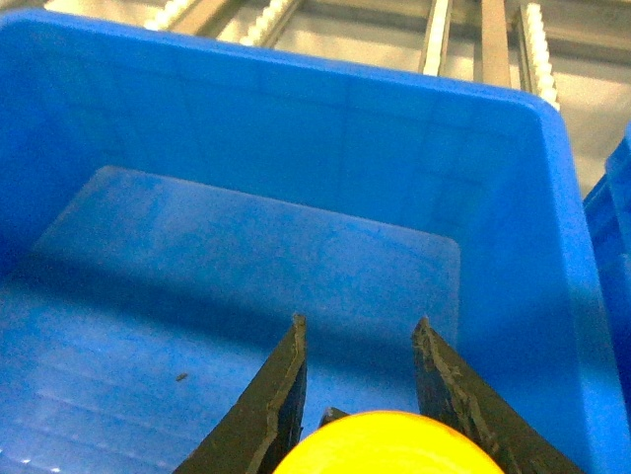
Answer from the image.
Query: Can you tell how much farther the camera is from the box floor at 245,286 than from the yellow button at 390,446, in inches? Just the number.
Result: 12
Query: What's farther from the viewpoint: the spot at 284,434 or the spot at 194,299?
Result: spot at 194,299
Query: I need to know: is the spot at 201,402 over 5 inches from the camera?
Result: Yes.
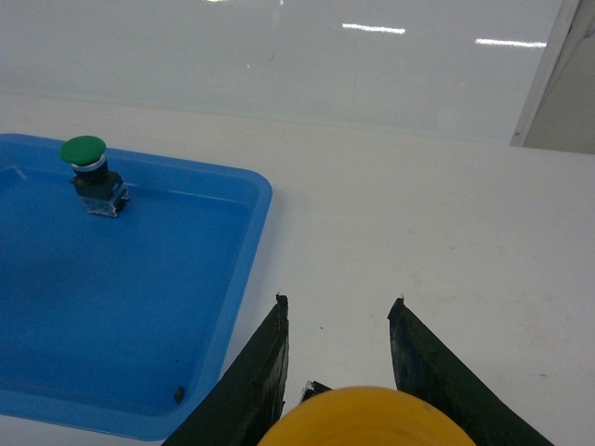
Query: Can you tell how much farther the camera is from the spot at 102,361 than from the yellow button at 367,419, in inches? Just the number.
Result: 9
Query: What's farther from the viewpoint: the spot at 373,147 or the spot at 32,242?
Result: spot at 373,147
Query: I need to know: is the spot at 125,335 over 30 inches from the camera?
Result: No.
